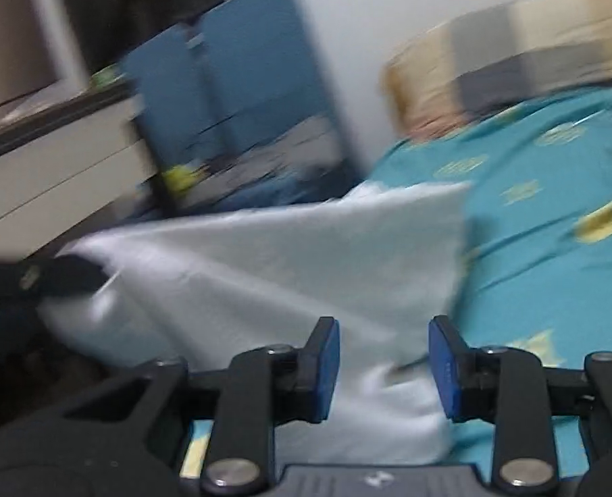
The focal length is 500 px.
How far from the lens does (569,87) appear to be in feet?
2.869

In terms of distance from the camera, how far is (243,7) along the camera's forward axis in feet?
4.665

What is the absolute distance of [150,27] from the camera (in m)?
1.754

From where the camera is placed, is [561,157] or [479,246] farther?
[561,157]

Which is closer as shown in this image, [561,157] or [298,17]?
[561,157]

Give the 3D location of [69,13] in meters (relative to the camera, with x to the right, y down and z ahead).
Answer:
(-1.117, -1.023, 1.927)

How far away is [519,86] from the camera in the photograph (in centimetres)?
92.5

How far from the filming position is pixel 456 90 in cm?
101.5

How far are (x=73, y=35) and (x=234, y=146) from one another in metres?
1.111

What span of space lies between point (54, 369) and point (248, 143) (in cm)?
116.4

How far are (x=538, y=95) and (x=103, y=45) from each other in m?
1.748

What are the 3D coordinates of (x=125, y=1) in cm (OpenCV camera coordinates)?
(-73.9, -93.7, 171.6)

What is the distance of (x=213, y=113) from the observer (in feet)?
5.077

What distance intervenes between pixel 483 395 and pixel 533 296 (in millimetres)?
374

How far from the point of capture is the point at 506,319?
41.3 centimetres

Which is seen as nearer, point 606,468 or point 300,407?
point 606,468

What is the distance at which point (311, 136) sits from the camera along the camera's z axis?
1.383m
